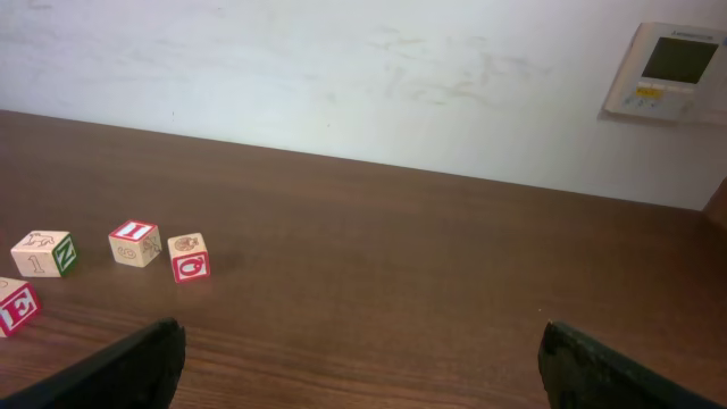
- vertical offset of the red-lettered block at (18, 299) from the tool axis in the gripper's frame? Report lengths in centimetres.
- Down by 10.6 cm.
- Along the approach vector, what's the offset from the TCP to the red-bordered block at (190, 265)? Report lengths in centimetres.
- ~20.5 cm.
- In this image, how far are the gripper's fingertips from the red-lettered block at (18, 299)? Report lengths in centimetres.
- ~31.0 cm.
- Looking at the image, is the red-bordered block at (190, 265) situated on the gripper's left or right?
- Left.
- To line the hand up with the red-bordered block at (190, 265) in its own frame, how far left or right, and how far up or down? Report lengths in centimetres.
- Left by 15.5 cm, then down by 11.7 cm.
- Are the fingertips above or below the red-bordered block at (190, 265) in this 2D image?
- Below.
